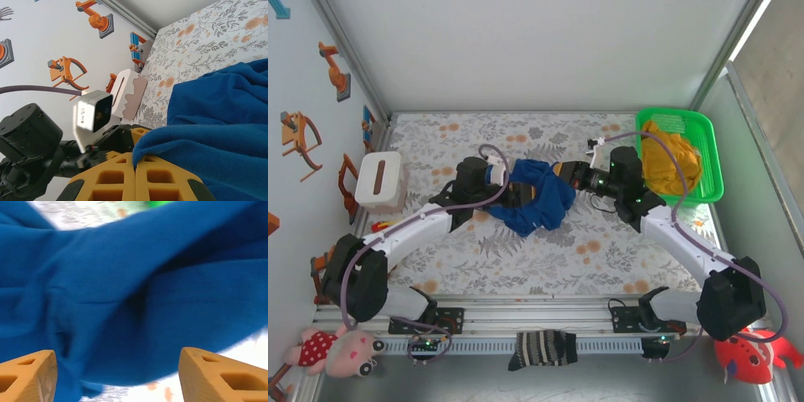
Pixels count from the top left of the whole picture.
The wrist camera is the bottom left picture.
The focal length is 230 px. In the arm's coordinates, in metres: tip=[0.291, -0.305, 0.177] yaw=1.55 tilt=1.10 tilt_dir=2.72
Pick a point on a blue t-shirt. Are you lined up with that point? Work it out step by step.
Blue t-shirt: pixel (104, 280)
Spot straight below the gripper: (7, 385)
Offset right in the picture ≈ 0.005 m
Offset up in the picture ≈ 0.046 m
Picture right, in the arm's axes = (cos(yaw), sin(yaw)) = (cos(1.55), sin(1.55)) = (0.021, 1.000)
Picture up, in the arm's axes = (-sin(yaw), cos(yaw)) = (-1.000, 0.021)
Move = offset right × picture right + offset up × picture up = 0.005 × (0.021, 1.000) + 0.046 × (-1.000, 0.021) = (-0.046, 0.006) m
Goal = tip + move = (0.291, -0.305) + (-0.046, 0.006) = (0.245, -0.299) m
Distance to move = √((-0.046)² + 0.006²) = 0.046 m
Lined up (within 0.02 m)? 0.046 ≥ 0.02, so no
